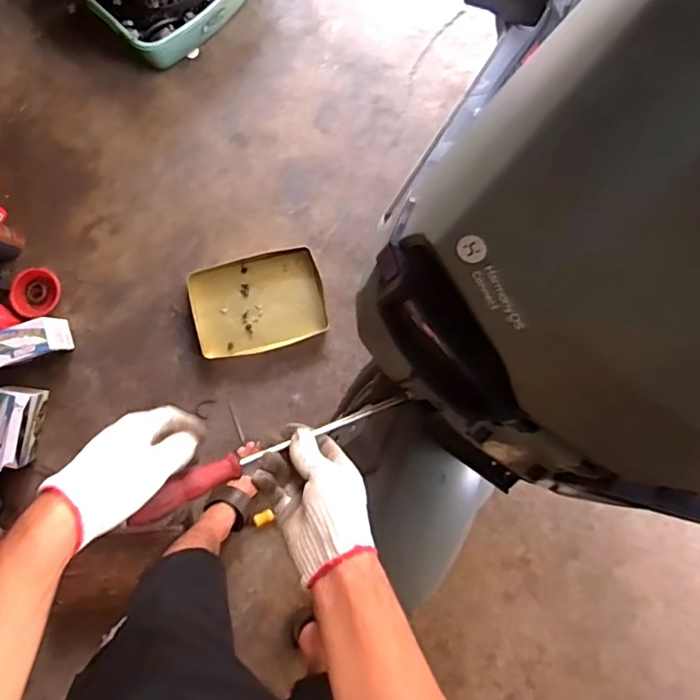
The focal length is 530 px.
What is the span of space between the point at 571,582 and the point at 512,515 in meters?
0.16

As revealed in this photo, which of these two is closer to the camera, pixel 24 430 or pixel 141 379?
pixel 24 430

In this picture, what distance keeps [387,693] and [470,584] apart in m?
1.09

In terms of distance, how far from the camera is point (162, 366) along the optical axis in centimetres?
127.3

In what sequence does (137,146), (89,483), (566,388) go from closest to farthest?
(89,483), (566,388), (137,146)

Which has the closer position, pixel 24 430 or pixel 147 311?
pixel 24 430

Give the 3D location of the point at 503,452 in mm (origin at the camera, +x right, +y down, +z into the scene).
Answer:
(127, 83, 537)

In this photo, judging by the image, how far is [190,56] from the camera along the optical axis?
126.4 cm

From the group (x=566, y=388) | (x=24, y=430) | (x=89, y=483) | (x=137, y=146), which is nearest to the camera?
(x=89, y=483)

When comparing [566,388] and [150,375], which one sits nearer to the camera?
[566,388]

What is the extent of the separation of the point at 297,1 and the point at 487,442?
1.33 meters

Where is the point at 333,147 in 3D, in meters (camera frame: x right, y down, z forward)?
(-0.047, -0.524, 1.315)

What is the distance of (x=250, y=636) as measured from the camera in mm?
1357

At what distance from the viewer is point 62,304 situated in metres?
1.24

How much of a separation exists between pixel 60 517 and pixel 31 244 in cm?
113.4

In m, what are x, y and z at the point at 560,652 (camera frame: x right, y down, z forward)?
(0.432, 0.643, 1.447)

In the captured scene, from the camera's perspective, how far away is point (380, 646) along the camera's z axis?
416 mm

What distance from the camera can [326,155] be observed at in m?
1.31

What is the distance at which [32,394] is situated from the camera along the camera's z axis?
1160mm

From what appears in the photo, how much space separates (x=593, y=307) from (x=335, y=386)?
36.98 inches

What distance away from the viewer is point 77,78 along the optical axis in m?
1.25

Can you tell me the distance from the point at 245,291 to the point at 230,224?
0.594ft

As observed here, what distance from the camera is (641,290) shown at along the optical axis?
0.40m
